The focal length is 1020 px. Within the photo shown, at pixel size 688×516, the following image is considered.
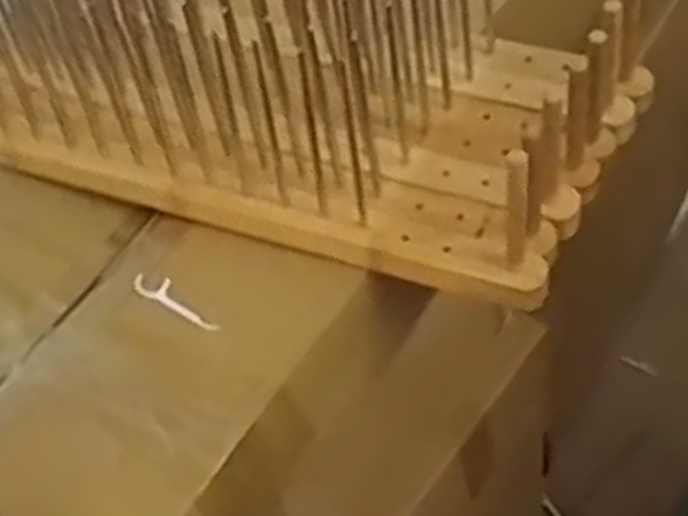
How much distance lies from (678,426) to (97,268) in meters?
1.161

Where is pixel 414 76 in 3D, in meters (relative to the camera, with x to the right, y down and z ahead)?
(0.049, -0.127, 0.704)

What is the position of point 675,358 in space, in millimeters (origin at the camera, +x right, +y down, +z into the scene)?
(535, 162, 1623)

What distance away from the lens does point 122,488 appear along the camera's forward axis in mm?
592

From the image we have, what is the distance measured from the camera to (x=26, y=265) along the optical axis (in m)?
0.713

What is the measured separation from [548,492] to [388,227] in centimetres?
100.9

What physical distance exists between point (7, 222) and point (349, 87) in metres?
0.253

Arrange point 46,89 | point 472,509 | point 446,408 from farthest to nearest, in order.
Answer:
point 472,509 > point 446,408 > point 46,89

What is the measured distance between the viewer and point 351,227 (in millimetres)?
648

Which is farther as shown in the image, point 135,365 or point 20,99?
point 20,99

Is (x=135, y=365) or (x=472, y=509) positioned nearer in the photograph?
(x=135, y=365)

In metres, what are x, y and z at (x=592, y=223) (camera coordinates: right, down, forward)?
(0.403, -0.055, 1.623)

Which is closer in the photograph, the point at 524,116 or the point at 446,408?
the point at 524,116

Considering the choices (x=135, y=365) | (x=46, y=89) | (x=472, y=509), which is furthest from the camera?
(x=472, y=509)

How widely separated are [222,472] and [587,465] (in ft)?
3.535

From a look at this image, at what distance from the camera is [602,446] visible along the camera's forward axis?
1.583 meters

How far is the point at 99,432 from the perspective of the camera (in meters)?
0.617

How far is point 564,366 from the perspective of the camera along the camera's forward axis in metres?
1.611

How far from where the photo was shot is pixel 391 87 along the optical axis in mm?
706

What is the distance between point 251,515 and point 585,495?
3.367 feet

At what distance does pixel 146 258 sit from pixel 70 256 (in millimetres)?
56

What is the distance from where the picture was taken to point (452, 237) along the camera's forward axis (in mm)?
633

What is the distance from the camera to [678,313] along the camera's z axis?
5.358 feet
